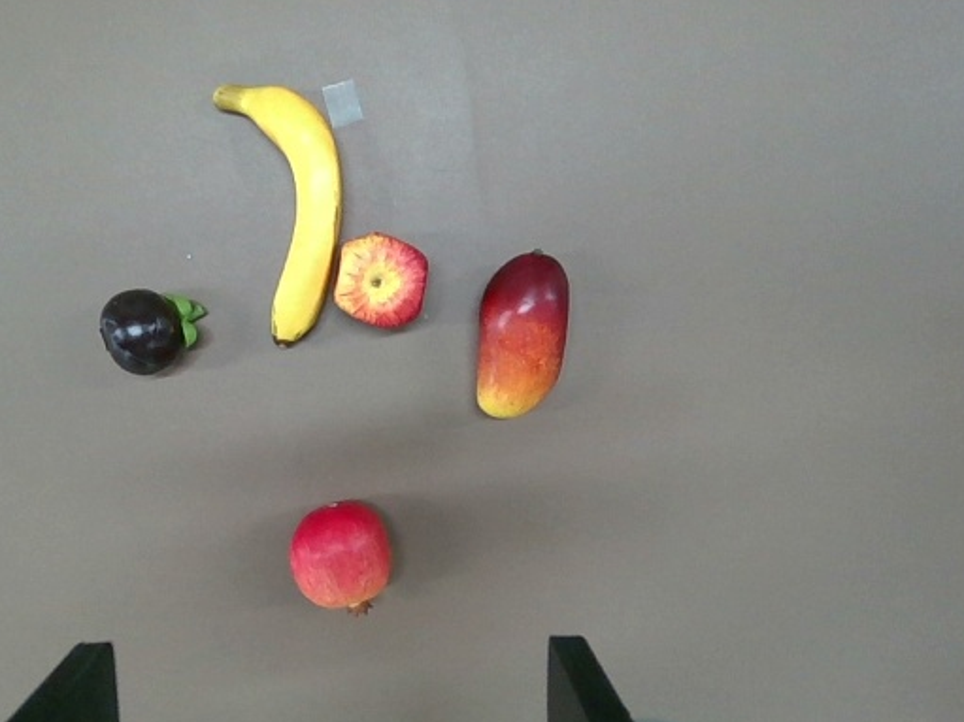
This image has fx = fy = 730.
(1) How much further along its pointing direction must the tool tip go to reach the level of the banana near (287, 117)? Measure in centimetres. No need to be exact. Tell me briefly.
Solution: 36 centimeters.
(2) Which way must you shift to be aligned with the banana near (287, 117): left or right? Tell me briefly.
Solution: Confirmed: left.
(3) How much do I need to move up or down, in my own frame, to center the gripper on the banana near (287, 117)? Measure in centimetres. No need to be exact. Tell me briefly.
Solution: Just 21 centimeters up.
